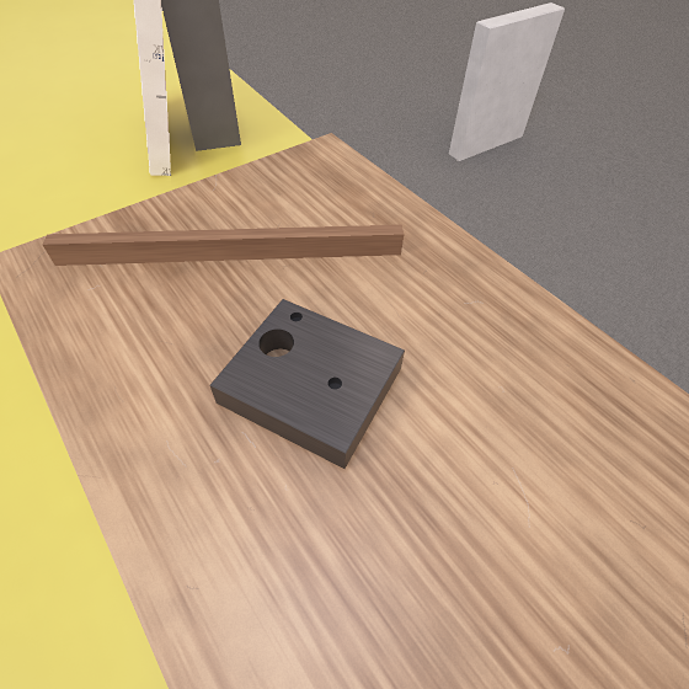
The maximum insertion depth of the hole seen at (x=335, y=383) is 0.6 centimeters.
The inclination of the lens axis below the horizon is 52°.
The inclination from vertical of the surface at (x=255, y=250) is 0°.
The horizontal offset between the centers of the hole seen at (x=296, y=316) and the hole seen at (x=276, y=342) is 2.5 centimeters.
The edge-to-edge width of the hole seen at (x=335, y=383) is 0.9 centimeters.
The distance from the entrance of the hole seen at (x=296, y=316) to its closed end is 0.5 centimeters.
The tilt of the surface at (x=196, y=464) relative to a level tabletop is 0°.
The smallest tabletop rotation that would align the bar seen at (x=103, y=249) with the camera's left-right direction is 4°.
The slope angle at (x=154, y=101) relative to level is 90°.
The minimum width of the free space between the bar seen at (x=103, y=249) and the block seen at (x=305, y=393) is 6.5 centimeters.
